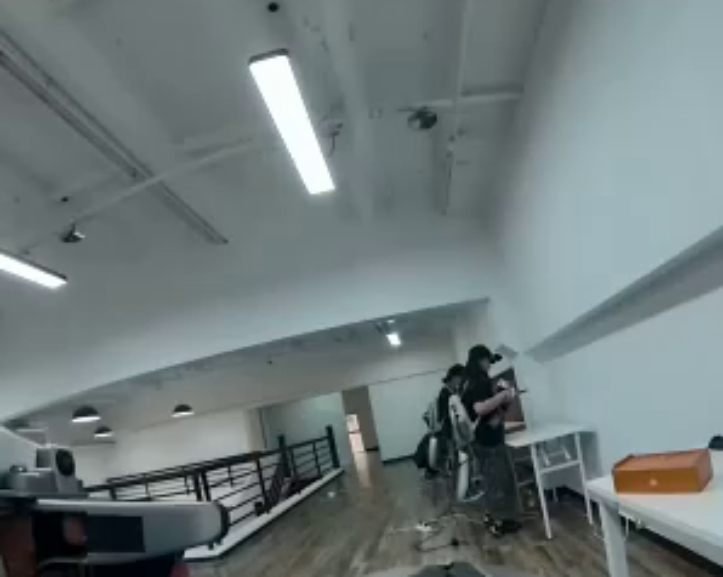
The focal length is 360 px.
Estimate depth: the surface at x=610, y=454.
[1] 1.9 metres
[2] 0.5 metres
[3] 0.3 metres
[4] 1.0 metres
[1] 1.9 metres
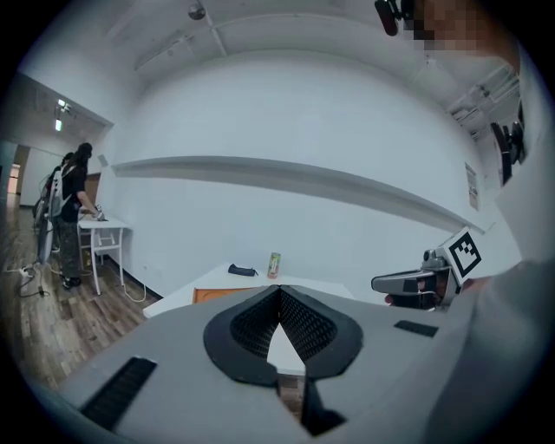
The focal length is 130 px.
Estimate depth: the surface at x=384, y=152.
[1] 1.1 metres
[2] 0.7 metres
[2] 0.7 metres
